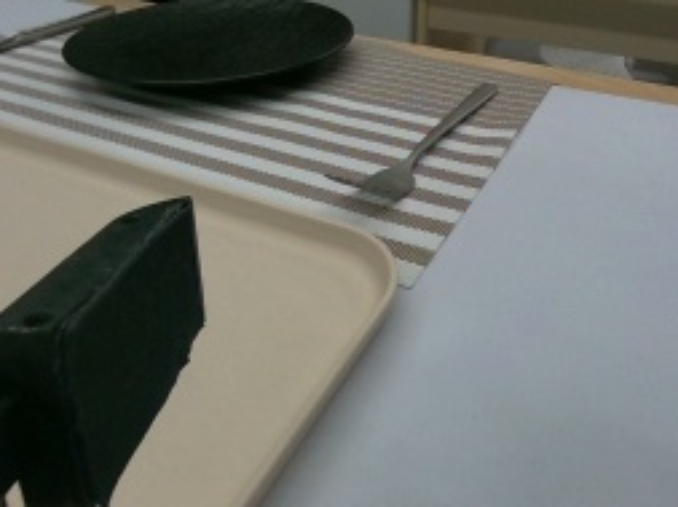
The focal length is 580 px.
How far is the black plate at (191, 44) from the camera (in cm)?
41.3
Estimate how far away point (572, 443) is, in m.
0.17
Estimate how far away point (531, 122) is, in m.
0.36
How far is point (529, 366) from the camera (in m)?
0.20
